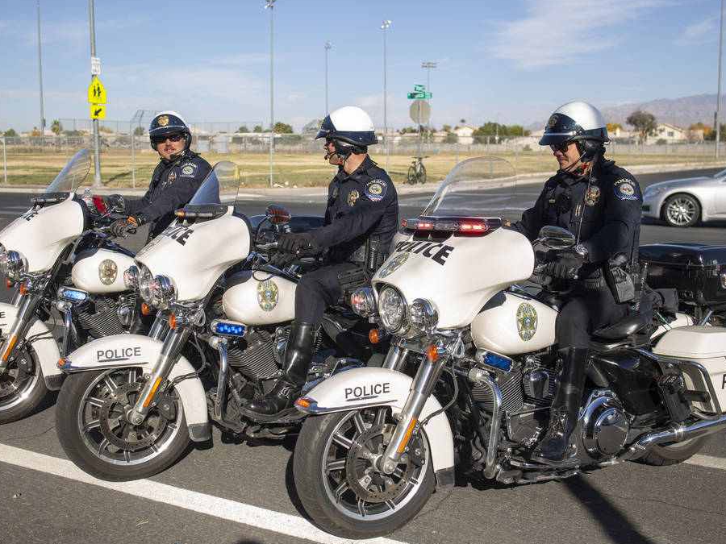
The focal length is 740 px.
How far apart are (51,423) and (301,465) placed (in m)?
2.44

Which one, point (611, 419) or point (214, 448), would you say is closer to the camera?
point (611, 419)

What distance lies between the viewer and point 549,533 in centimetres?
348

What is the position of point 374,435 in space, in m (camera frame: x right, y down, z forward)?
(0.05, 0.75, 3.39)

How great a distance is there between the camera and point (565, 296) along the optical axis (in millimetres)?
4012

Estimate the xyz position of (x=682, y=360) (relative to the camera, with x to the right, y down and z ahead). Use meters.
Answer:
(1.70, 0.47, 3.92)

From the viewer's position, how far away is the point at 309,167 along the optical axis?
41.3 metres

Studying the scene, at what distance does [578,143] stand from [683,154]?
186 feet

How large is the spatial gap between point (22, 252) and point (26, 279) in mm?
178

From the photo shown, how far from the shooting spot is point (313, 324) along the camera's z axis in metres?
4.30

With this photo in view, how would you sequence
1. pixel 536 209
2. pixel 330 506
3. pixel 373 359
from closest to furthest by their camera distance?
pixel 330 506
pixel 373 359
pixel 536 209

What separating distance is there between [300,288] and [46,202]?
6.82 feet

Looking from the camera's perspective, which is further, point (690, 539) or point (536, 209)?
point (536, 209)

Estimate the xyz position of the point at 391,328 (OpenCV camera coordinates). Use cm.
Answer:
(13, 26, 338)

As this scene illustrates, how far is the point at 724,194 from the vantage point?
15.6 m

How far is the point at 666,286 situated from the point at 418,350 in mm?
1908

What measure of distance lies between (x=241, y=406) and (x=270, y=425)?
207 millimetres

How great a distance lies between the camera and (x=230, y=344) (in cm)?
426

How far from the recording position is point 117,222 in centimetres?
500

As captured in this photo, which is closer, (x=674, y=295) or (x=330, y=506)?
(x=330, y=506)

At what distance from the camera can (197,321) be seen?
4.10 metres

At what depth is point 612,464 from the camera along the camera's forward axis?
3.94 metres

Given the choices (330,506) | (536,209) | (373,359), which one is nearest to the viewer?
(330,506)
